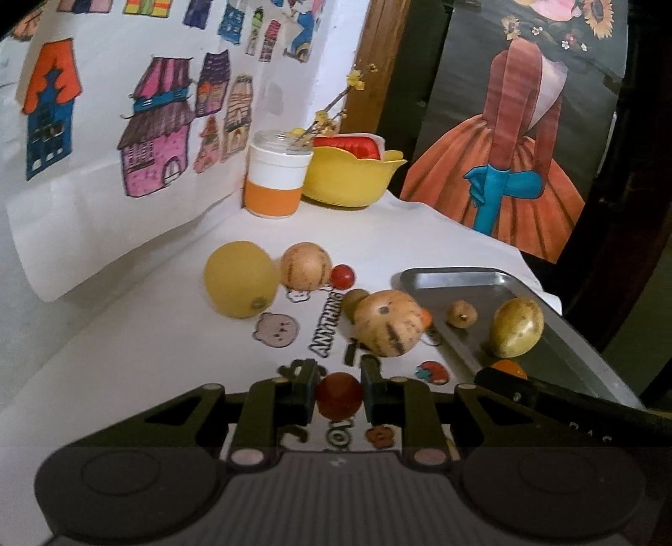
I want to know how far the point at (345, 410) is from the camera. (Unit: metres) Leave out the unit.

0.127

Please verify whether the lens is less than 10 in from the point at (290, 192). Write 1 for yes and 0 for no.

0

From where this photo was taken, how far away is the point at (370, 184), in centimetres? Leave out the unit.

45.6

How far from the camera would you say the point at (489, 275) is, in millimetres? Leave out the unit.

382

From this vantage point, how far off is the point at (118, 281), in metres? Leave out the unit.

0.208

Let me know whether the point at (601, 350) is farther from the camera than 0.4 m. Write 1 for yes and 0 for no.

1

